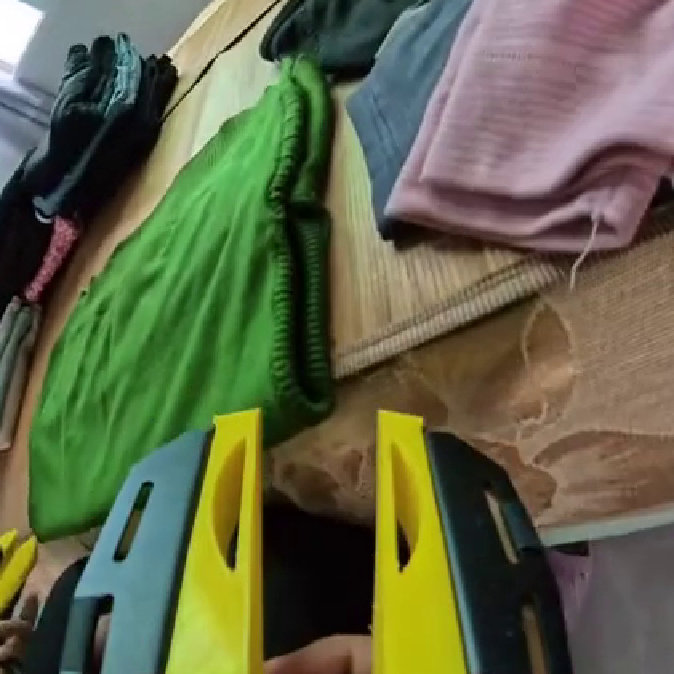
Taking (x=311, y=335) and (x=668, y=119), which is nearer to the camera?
(x=668, y=119)

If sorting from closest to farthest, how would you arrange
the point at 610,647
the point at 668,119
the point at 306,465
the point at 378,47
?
the point at 668,119
the point at 306,465
the point at 378,47
the point at 610,647

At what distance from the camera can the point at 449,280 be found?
0.195 meters

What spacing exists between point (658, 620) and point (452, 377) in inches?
23.22

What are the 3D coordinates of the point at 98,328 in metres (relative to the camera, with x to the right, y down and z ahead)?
(-0.292, -0.020, 0.510)

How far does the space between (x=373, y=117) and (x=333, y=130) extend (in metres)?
0.073

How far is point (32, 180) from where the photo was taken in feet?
2.786

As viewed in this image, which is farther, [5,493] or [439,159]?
[5,493]

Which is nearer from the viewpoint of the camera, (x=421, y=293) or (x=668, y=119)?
(x=668, y=119)

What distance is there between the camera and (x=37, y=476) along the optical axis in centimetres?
50.6

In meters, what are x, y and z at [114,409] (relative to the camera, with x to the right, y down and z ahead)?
(-0.200, 0.058, 0.369)

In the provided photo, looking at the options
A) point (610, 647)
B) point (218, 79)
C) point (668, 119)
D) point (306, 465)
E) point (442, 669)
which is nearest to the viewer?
point (442, 669)

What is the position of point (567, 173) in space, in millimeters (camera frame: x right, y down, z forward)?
(72, -54, 129)

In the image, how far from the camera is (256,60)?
591 mm

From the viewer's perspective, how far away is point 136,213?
0.691 meters

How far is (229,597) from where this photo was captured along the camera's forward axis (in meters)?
0.064

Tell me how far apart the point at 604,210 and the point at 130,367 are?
360 millimetres

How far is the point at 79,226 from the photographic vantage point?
971 mm

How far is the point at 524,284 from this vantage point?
16.6 centimetres

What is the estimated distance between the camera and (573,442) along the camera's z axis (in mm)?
177

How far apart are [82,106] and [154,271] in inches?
24.23

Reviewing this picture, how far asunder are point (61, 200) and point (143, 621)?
1072 mm

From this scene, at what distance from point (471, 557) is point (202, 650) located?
0.049 m
